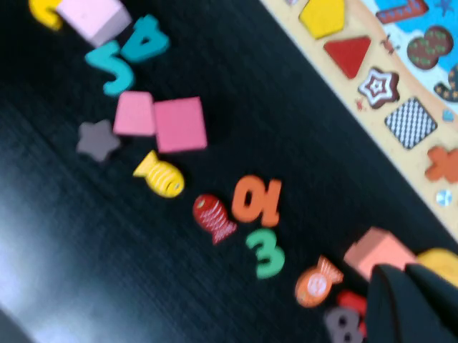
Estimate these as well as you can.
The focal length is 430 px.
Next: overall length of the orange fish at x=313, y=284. 1.8 inches
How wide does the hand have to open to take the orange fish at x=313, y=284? 1.0 inches
